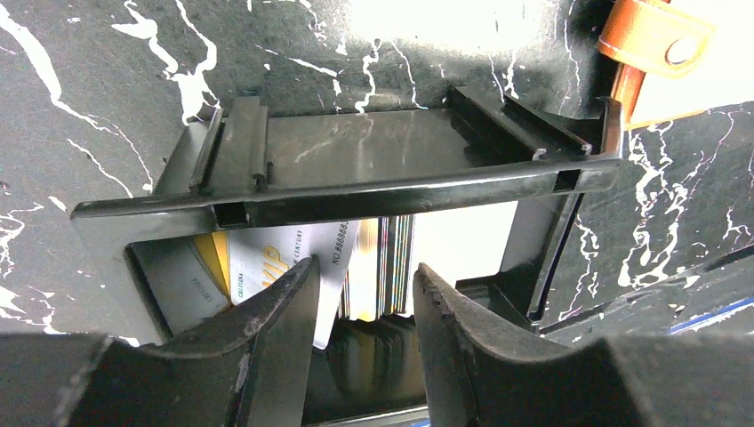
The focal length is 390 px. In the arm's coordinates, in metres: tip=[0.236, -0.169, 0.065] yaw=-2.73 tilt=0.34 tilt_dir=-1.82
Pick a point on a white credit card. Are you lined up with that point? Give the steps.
White credit card: pixel (265, 249)
Spot straight below the gripper: (357, 242)
Error right in the image ~ -0.037 m
Error up in the image ~ 0.006 m
Image right, in the arm's axes = (cos(yaw), sin(yaw)) = (cos(-2.73), sin(-2.73)) = (-0.916, -0.400)
Image up, in the arm's axes = (-sin(yaw), cos(yaw)) = (0.400, -0.916)
Move = error right * image right + error up * image up = -0.037 * (-0.916, -0.400) + 0.006 * (0.400, -0.916) = (0.036, 0.009) m
Goal = tip + move = (0.236, -0.169) + (0.036, 0.009) = (0.272, -0.160) m
Length of the move = sqrt(0.036**2 + 0.009**2) = 0.037 m
Lined up (within 0.02 m)? 0.037 >= 0.02, so no
